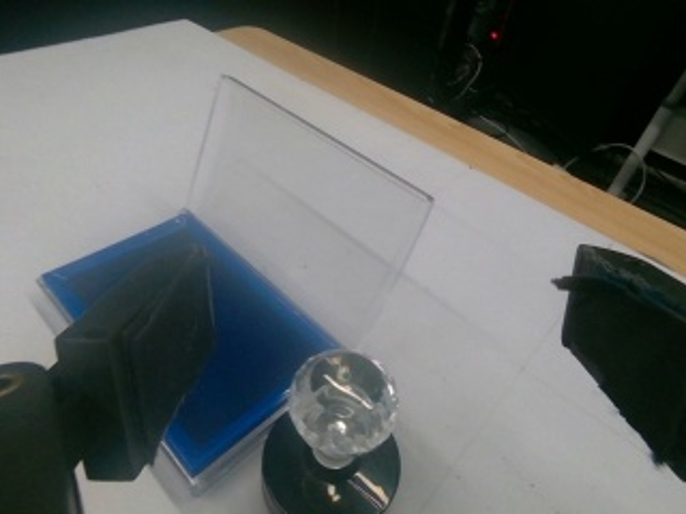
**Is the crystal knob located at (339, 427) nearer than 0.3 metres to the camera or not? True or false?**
true

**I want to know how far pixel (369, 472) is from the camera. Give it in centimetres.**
17.0 centimetres

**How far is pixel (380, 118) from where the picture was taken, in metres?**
0.457 metres

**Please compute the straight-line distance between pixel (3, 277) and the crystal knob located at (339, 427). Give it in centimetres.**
21.5 centimetres

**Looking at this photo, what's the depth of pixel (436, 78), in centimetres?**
161.4 centimetres

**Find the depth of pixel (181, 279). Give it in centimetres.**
8.2 centimetres

